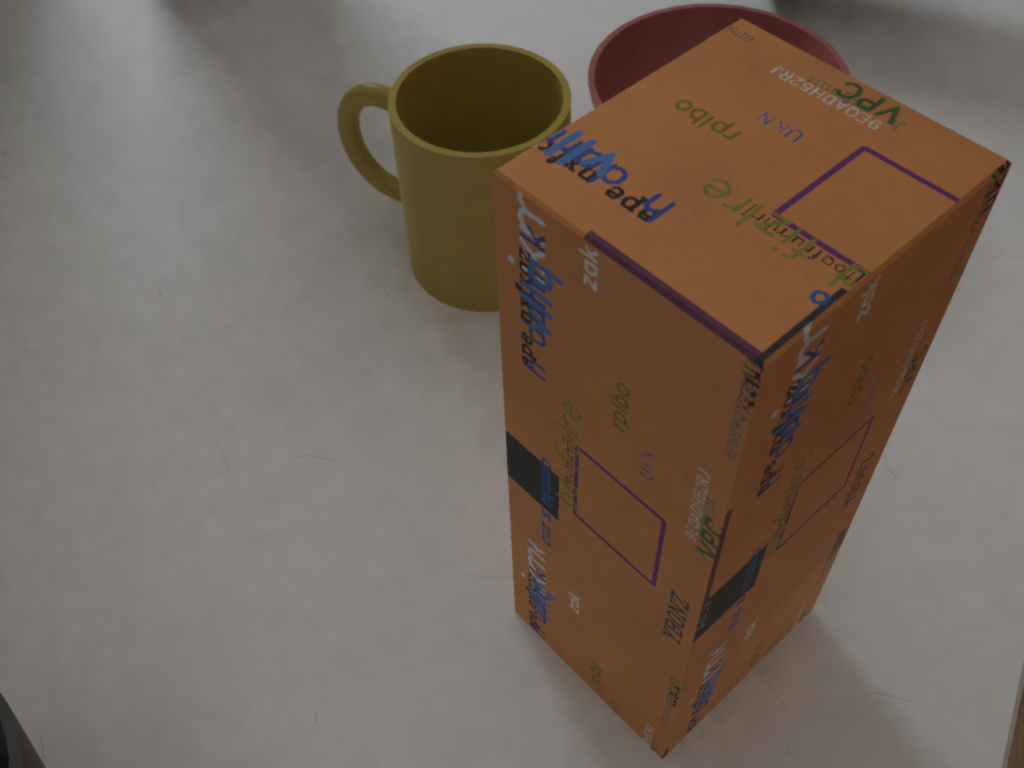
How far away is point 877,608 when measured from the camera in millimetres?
369

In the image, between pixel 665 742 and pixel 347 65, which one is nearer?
pixel 665 742

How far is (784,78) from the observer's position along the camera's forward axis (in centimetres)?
22.8

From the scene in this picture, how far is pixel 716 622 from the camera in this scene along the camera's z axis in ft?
0.90

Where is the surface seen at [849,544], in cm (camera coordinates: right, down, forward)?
(12.3, 5.9, 38.4)

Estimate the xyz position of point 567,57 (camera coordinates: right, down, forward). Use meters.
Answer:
(0.030, -0.177, 0.572)

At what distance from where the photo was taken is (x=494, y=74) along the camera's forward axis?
1.455 ft

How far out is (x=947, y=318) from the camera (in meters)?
0.45

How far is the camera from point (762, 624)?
0.32m

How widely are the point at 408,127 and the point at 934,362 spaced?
239mm

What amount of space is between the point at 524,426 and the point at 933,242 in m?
0.11

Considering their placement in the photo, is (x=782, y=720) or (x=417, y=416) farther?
(x=417, y=416)

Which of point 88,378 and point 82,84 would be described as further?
point 82,84

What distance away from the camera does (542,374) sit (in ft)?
0.81

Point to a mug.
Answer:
(450, 183)

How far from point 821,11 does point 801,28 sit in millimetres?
94

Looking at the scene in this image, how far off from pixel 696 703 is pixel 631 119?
0.19 m

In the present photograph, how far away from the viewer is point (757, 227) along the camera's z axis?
0.656ft
